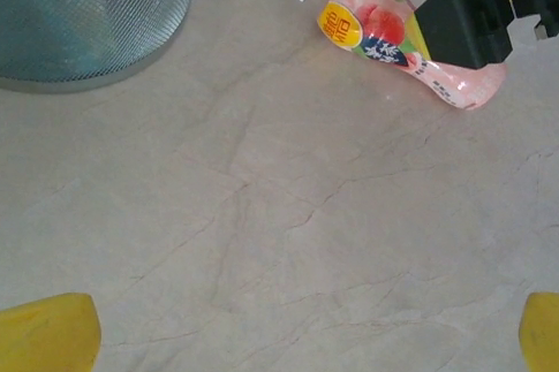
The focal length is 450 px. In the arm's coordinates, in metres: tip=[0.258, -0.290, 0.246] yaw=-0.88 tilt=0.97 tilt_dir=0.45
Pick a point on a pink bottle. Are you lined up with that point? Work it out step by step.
Pink bottle: at (387, 39)
Going straight down, the gripper lands at: (188, 359)
Error right in the image ≈ 0.129 m
Error up in the image ≈ 0.241 m
Image right, in the arm's axes = (cos(yaw), sin(yaw)) = (cos(-0.88), sin(-0.88)) = (0.637, -0.771)
Image up, in the arm's axes = (-sin(yaw), cos(yaw)) = (0.771, 0.637)
Move = error right * image right + error up * image up = 0.129 * (0.637, -0.771) + 0.241 * (0.771, 0.637) = (0.268, 0.054) m
New position = tip + move = (0.258, -0.290) + (0.268, 0.054) = (0.526, -0.236) m
Distance to move = sqrt(0.268^2 + 0.054^2) = 0.273 m
Lined up (within 0.02 m)? 0.273 >= 0.02, so no
